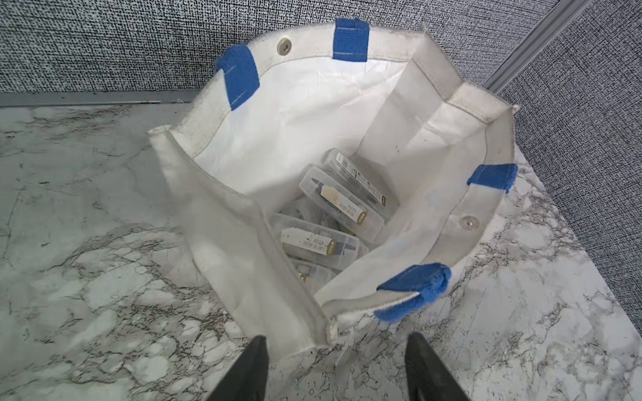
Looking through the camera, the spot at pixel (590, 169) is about 59.7 centimeters away.
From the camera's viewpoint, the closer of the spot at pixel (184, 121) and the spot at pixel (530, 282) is the spot at pixel (184, 121).
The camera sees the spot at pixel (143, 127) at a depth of 39.6 centimeters.
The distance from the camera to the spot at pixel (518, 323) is 44.5 centimeters.
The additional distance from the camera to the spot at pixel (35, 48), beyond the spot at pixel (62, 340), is 8.5 centimeters.
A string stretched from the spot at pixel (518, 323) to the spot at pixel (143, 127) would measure 65.6 centimeters.
